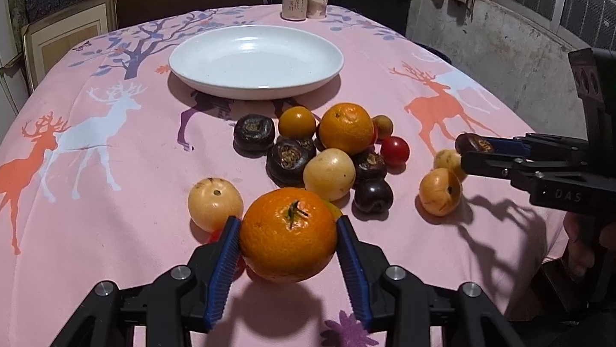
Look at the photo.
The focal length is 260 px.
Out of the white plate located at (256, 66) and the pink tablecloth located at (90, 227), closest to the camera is the pink tablecloth.
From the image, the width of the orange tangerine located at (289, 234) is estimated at 4.2 cm.
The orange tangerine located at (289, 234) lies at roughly 10.2 cm from the camera.
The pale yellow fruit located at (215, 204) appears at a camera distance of 17.4 cm.
